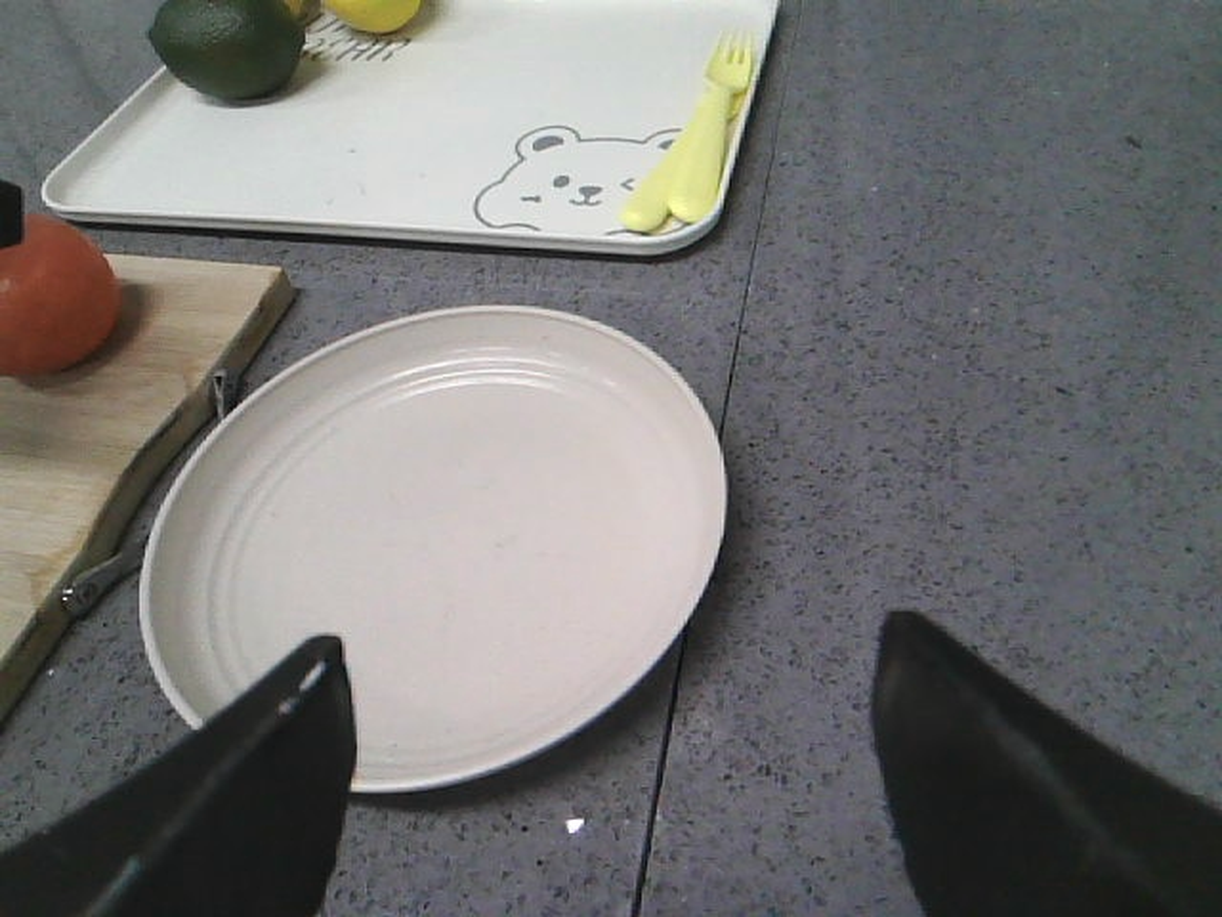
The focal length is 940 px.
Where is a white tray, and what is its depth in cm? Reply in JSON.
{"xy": [434, 132], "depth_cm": 52.7}
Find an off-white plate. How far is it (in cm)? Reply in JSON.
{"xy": [478, 491], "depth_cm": 35.2}
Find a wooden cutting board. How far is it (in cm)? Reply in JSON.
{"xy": [90, 430], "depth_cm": 38.2}
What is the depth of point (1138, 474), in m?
0.323
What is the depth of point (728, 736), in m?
0.280
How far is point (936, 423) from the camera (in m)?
0.350
